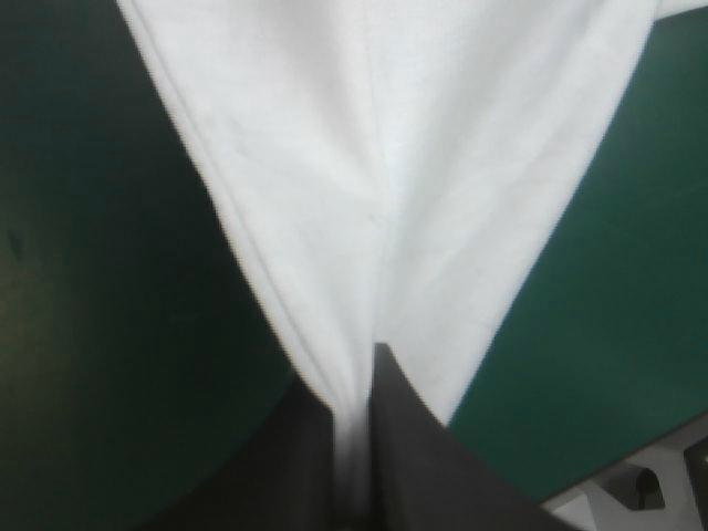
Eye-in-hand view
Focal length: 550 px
Along the camera's viewing axis, the spot at (79,206) is 15.9 cm out.
Between the spot at (621,413) and the spot at (398,143), the one closer to the camera is the spot at (398,143).
The estimated depth of the spot at (635,291) from the camera is 21.0 cm.
Of the spot at (90,501) and the spot at (614,387), the lower depth value goes to the spot at (90,501).
The distance from the spot at (110,49) to the spot at (621,413) is 22.2 cm.
